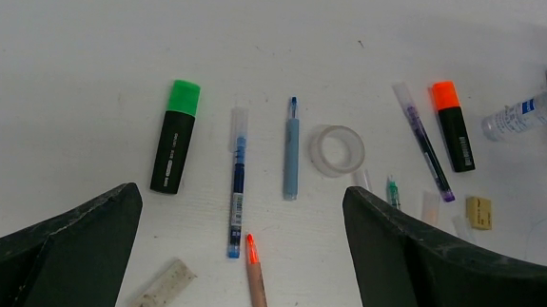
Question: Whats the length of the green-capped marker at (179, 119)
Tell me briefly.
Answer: Roughly 0.105 m at its longest.

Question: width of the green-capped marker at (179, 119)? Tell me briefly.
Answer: Maybe 0.026 m.

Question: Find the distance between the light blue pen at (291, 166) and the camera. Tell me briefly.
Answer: Estimated at 0.360 m.

